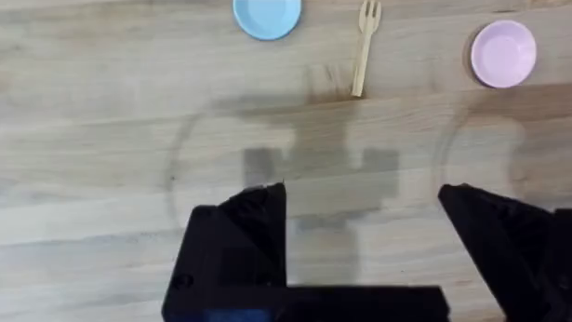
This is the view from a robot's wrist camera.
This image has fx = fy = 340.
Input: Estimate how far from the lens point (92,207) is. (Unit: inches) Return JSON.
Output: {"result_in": 16.7}
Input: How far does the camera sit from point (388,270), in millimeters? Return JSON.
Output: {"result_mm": 441}
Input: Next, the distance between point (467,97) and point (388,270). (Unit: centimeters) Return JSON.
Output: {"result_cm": 24.1}
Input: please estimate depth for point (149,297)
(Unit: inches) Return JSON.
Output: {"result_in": 17.2}
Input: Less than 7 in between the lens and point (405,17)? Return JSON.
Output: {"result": false}
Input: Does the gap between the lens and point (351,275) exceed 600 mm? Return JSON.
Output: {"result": false}
